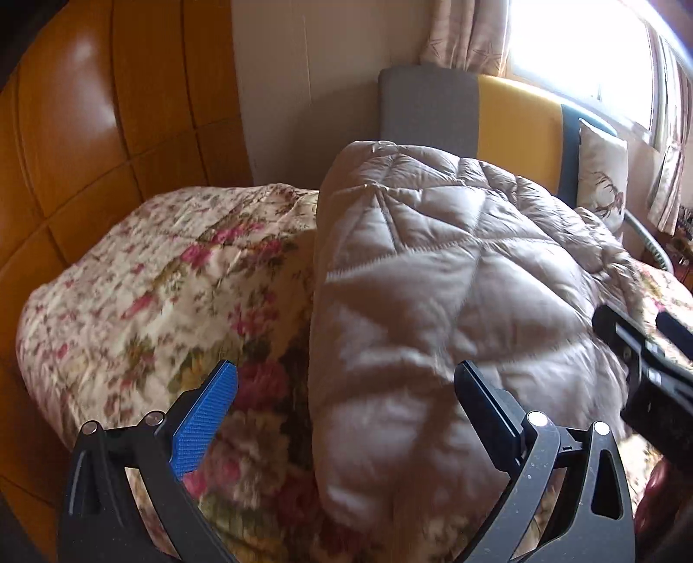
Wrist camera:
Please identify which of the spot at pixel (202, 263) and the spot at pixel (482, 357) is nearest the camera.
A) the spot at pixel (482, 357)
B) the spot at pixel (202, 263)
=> A
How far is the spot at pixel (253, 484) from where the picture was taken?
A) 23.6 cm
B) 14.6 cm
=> B
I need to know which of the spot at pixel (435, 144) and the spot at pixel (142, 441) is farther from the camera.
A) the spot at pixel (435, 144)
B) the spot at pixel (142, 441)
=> A
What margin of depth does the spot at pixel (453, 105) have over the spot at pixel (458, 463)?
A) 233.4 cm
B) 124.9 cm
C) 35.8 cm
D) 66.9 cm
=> D
